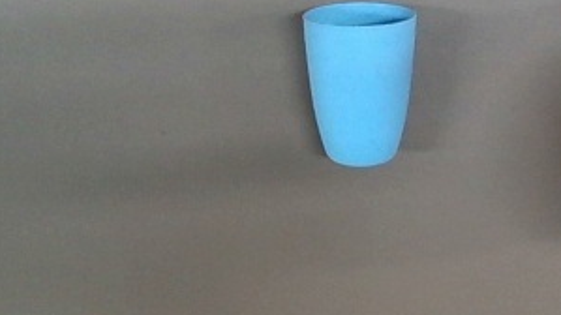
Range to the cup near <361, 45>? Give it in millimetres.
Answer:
roughly 473 mm
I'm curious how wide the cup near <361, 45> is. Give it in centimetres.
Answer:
roughly 6.9 cm
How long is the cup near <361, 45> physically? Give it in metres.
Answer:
roughly 0.119 m
